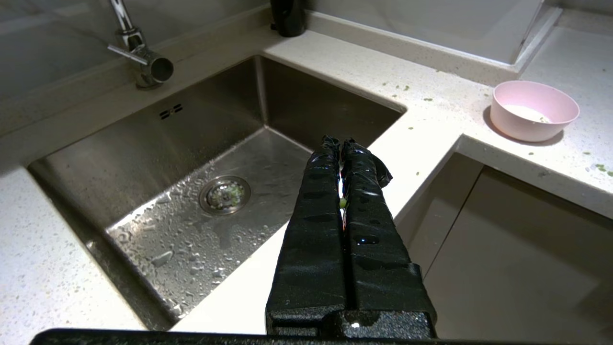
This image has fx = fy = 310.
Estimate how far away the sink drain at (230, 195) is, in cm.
69.3
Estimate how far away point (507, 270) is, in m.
0.633
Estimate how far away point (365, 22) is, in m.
0.715
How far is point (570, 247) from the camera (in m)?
0.512
